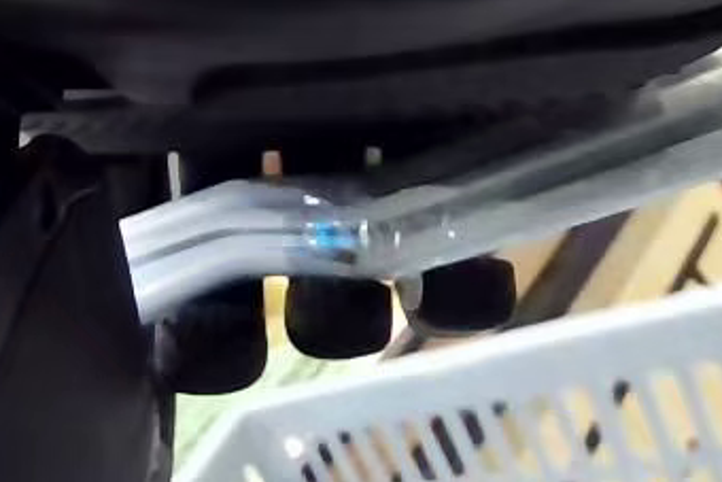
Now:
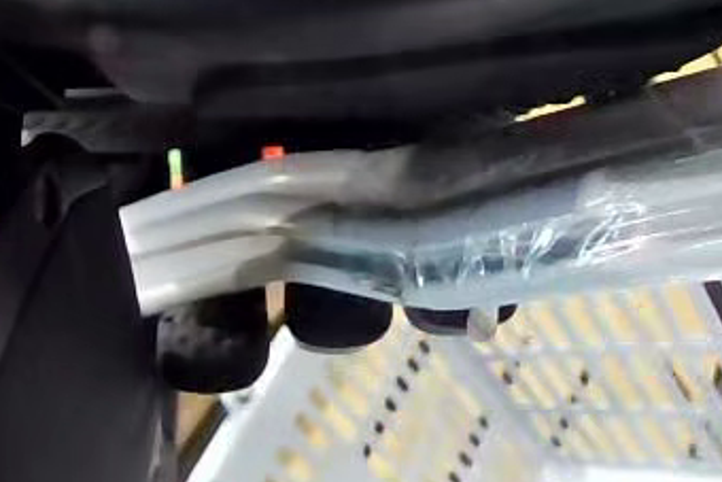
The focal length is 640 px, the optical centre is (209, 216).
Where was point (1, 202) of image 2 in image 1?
on the gripper
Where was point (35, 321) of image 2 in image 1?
on the gripper
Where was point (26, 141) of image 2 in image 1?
on the gripper
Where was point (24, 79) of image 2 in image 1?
on the gripper
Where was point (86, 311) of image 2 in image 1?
on the gripper
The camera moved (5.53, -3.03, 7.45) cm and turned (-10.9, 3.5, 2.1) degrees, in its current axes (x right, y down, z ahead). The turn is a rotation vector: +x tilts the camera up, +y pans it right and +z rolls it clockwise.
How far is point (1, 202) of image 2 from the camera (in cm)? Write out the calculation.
Same point in image 1: it moves with the camera, so can't triangulate
Estimated depth ≈ 6.6 cm
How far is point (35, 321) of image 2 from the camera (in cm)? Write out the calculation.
Same point in image 1: it moves with the camera, so can't triangulate
Estimated depth ≈ 6.7 cm
